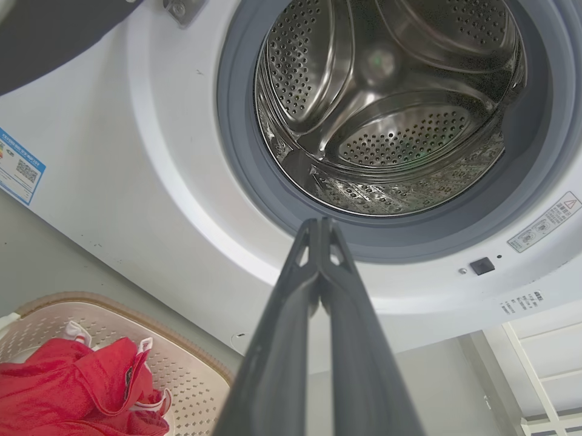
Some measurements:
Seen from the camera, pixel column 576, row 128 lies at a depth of 23 centimeters.
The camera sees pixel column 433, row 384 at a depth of 106 centimeters.
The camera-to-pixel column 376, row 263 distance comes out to 39 centimeters.
